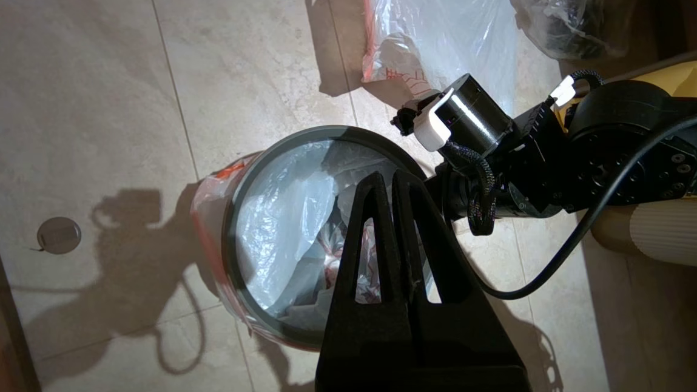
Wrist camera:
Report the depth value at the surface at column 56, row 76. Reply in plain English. Roughly 648 mm.
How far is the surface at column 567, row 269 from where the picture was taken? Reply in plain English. Somewhere near 925 mm.
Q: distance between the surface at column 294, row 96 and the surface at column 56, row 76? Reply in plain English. Roughly 386 mm in a straight line.
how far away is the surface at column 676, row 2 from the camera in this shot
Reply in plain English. The camera is 879 mm from the surface at column 676, row 2.
